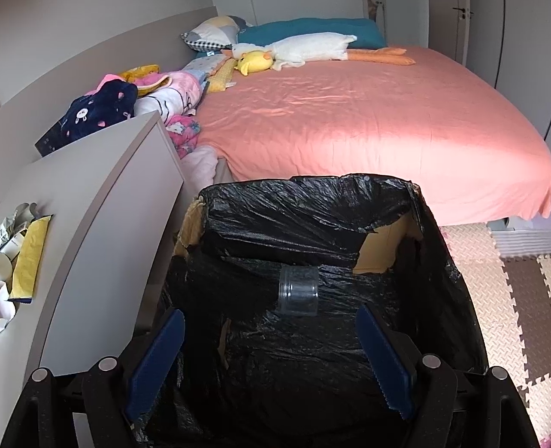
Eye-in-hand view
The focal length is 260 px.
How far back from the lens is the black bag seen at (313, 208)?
14.6 in
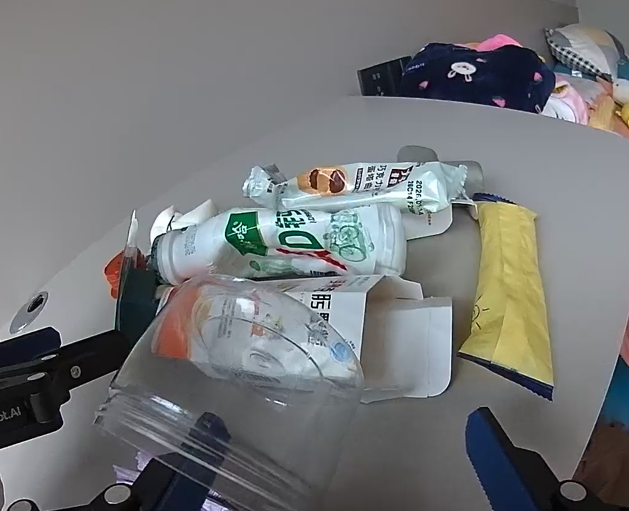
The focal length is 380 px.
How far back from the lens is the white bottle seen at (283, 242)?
7.0 in
